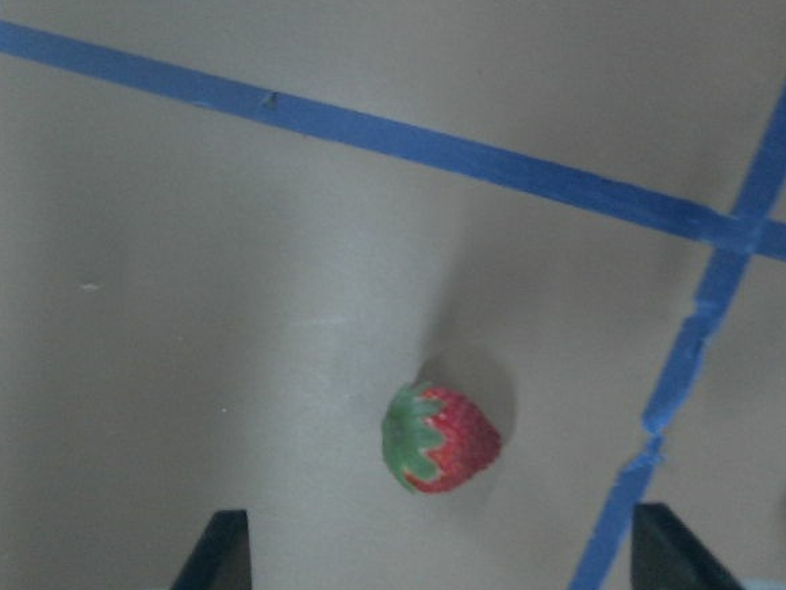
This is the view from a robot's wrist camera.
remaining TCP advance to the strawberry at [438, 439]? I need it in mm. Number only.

12

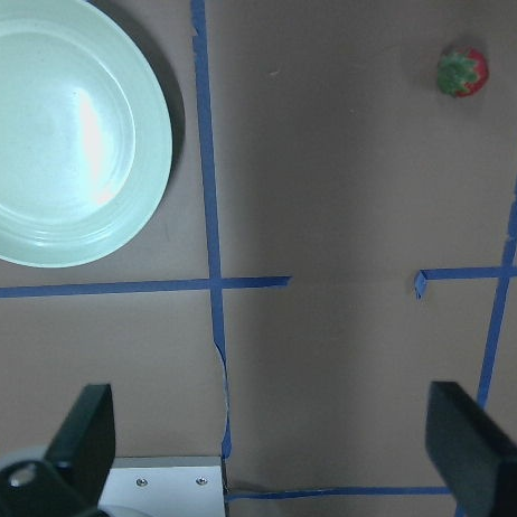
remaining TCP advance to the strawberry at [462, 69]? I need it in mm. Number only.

212

